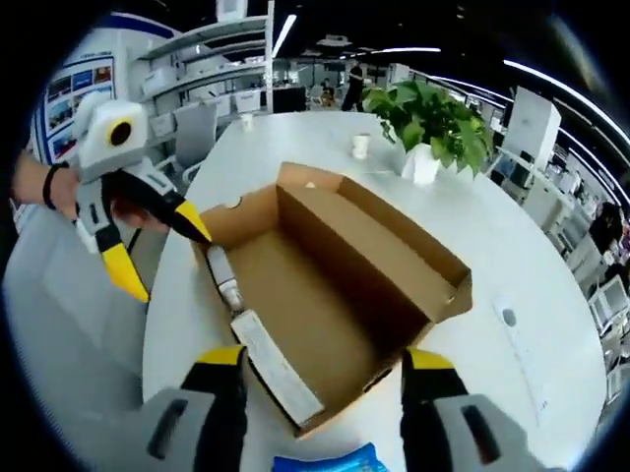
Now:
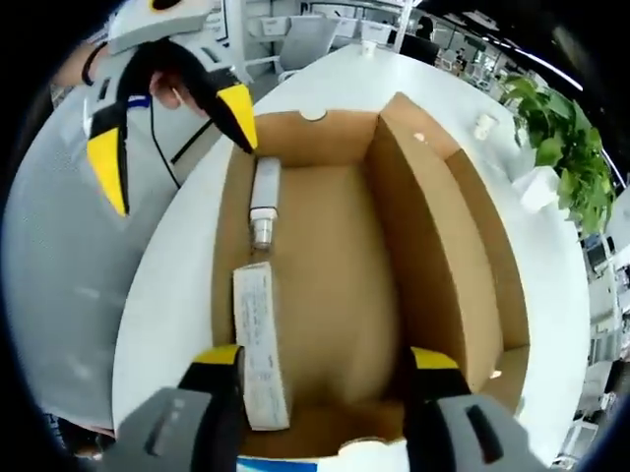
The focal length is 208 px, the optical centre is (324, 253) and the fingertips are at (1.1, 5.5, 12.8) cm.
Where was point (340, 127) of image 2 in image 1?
[254, 204]
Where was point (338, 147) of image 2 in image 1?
[259, 220]
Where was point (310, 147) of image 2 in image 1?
[241, 227]
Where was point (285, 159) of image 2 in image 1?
[227, 243]
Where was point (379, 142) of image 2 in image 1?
[284, 203]
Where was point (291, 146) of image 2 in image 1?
[229, 231]
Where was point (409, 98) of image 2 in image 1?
[292, 162]
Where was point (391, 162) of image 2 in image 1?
[298, 214]
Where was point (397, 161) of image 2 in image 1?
[302, 212]
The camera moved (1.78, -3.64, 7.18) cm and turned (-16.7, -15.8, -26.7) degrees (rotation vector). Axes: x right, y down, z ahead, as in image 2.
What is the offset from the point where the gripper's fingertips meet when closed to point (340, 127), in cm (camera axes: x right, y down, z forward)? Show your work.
Match in image 1: (254, 204)
Lens distortion: too large to triangulate
Depth: about 20.6 cm
Right of the camera: about 1.8 cm
Down from the camera: about -14.5 cm
Offset = (right, down, depth) - fingertips = (1.8, -14.5, 20.6) - (1.1, 5.5, 12.8) = (0.7, -20.0, 7.8) cm
Between the fingers? no
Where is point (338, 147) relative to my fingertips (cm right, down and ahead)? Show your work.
Match in image 1: (259, 220)
Lens distortion: too large to triangulate
Depth: about 23.5 cm
Right of the camera: about 1.8 cm
Down from the camera: about -13.1 cm
Offset = (right, down, depth) - fingertips = (1.8, -13.1, 23.5) - (1.1, 5.5, 12.8) = (0.7, -18.6, 10.7) cm
Between the fingers? no
